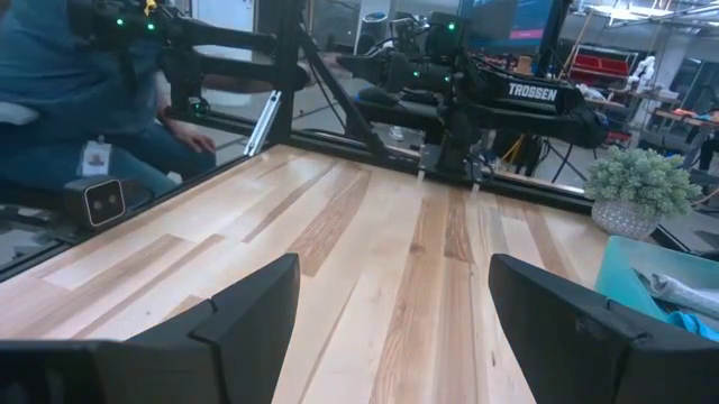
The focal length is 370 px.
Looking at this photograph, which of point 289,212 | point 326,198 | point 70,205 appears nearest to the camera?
point 70,205

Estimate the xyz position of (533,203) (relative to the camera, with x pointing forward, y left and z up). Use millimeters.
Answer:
(696, -328, 1)

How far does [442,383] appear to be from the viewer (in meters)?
0.28

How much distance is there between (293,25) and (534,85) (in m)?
0.46

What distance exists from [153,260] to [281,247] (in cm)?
13.0

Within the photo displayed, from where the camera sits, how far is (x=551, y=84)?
63.4 centimetres

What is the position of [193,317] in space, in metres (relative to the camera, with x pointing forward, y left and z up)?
(0.066, 0.031, -0.021)

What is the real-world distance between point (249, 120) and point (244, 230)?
41.9 centimetres

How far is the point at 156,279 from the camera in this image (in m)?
0.34

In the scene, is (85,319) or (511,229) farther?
(511,229)

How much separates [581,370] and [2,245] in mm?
470

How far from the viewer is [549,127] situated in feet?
2.14

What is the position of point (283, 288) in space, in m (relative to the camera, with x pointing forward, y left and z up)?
(0.089, 0.019, -0.021)

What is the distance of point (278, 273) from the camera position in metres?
0.09

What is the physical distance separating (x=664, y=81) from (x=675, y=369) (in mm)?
5255

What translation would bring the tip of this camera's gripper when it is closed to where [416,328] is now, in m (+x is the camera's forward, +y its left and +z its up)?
(0.228, -0.040, -0.096)

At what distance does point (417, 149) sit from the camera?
2.583 feet

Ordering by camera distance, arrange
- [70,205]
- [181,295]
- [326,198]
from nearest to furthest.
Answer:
[181,295] → [70,205] → [326,198]

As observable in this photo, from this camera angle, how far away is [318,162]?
71.7 centimetres

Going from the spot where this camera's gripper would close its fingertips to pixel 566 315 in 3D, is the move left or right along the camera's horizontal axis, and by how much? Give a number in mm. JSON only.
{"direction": "right", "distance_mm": 31}

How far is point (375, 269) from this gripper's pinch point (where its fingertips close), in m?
0.31

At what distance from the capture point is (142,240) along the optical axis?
1.276ft

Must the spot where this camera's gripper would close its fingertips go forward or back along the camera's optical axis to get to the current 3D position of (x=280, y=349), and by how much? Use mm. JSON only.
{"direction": "back", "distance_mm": 21}

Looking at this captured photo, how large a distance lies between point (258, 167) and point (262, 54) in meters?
0.25

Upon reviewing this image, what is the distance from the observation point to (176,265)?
36.1cm

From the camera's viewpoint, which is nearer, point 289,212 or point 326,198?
point 289,212

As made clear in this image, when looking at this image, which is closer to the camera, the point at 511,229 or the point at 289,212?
the point at 289,212
